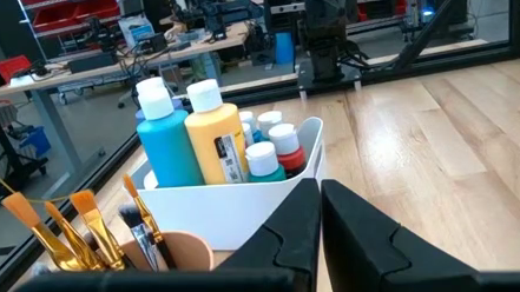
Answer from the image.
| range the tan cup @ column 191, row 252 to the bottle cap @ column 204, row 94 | 15.8 centimeters. |
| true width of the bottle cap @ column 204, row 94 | 2.8 centimeters. |
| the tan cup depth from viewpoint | 20.8 centimeters. |
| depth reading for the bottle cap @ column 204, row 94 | 33.0 centimeters. |
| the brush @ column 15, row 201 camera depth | 17.8 centimeters. |
